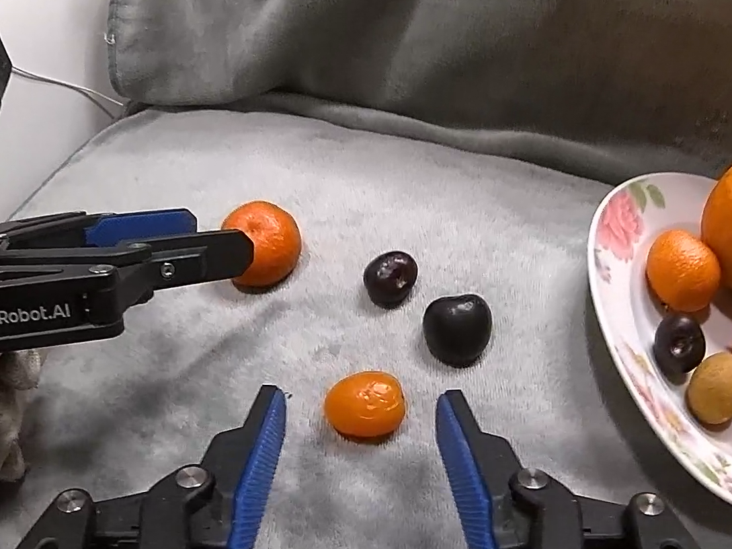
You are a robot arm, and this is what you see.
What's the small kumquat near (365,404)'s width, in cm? ~2.9 centimetres.
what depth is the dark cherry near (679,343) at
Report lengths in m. ~0.121 metres.
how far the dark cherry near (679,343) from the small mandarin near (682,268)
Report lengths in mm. ~33 millimetres.
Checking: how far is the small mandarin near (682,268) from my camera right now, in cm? ~13.1 centimetres.
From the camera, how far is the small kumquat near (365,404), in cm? ~13.5 centimetres.
